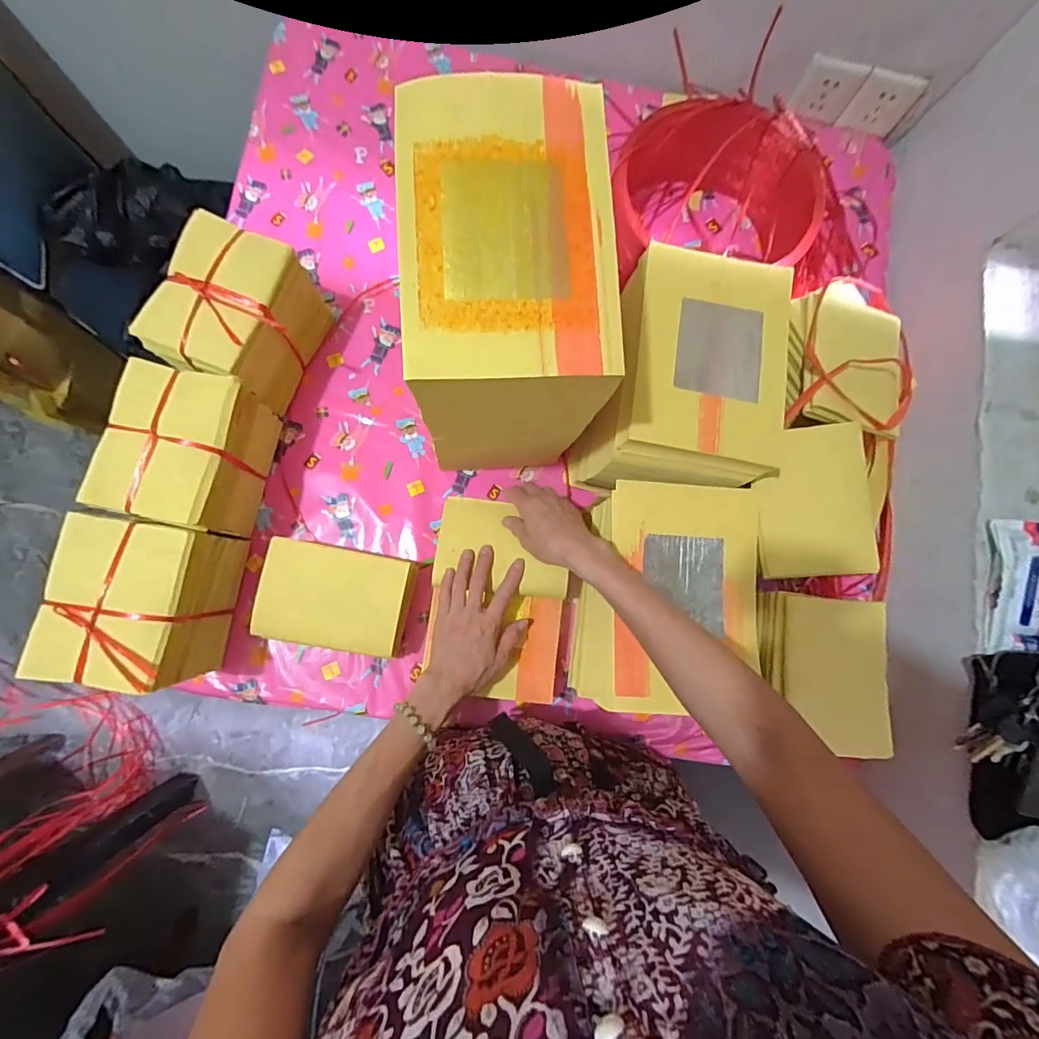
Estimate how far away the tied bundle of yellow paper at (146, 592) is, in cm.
52.5
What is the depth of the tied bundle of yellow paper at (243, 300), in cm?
58.6
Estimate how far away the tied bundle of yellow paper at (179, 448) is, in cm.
55.8
